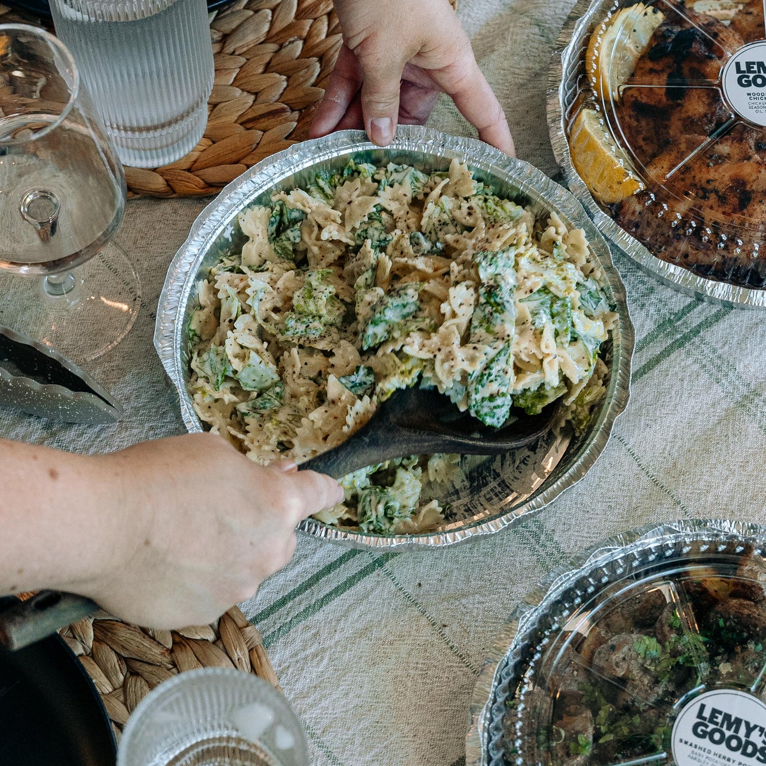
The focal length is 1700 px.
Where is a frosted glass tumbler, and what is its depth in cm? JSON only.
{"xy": [133, 9], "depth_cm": 76.1}
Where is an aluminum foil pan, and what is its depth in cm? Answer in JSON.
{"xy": [426, 151], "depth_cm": 84.2}
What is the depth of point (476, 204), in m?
0.821
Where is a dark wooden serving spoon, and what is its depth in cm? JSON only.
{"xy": [428, 431], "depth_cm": 78.4}
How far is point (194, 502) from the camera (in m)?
0.698
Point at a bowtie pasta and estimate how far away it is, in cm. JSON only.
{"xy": [392, 325], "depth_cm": 78.5}
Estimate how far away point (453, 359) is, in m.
0.773
